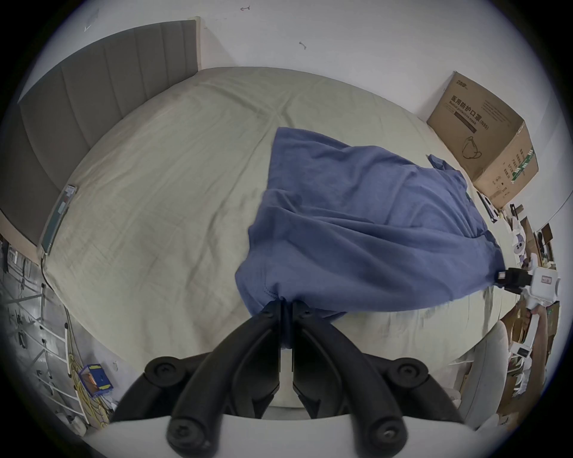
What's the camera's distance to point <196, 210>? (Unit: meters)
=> approximately 0.183 meters
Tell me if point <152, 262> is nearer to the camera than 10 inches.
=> yes
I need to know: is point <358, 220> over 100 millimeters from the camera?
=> yes
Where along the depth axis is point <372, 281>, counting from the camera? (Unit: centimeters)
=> approximately 15.3 centimeters
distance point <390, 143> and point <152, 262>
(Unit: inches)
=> approximately 21.0 inches
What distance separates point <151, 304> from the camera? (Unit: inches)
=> approximately 4.9 inches
